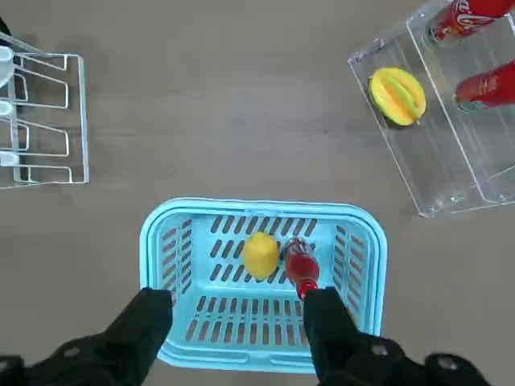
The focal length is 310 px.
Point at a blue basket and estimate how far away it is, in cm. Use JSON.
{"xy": [257, 208], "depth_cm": 39.8}
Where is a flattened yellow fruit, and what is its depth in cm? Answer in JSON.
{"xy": [397, 94], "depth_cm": 48.9}
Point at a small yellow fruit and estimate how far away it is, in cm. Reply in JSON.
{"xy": [261, 255], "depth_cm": 52.7}
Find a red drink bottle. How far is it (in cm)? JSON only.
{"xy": [301, 268], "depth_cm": 44.7}
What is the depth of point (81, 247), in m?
0.60
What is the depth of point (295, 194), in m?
0.57
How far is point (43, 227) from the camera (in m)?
0.59
